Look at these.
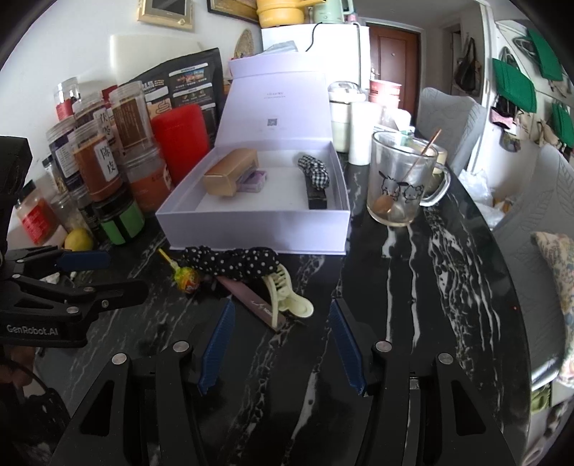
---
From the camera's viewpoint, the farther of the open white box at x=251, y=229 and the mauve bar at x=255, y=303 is the open white box.
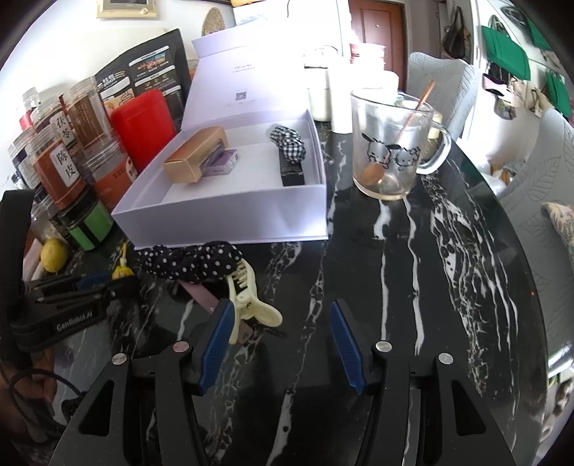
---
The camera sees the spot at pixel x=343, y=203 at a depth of 9.0in.
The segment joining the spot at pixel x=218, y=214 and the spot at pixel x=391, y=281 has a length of 6.1in.
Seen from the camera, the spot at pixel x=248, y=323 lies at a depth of 6.2in.
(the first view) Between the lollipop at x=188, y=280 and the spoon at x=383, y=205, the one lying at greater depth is the spoon.
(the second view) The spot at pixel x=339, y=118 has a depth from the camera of 13.0in.
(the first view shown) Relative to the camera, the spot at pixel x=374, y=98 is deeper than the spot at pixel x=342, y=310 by 12.3in.
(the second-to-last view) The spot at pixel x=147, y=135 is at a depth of 10.5in.
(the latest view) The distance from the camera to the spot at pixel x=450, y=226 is 7.3in.
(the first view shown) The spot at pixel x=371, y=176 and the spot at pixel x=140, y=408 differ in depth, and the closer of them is the spot at pixel x=140, y=408.
